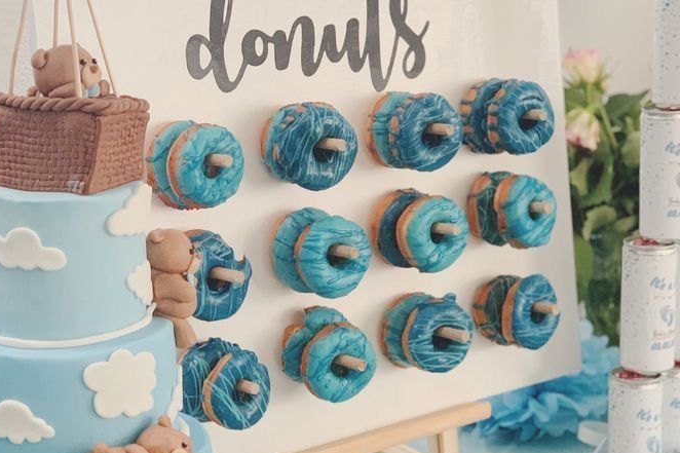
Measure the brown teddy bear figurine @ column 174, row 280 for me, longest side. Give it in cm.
9.1 cm

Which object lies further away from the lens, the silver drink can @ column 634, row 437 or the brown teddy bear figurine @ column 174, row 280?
The silver drink can

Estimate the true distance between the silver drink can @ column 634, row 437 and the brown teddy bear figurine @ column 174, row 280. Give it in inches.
27.7 in

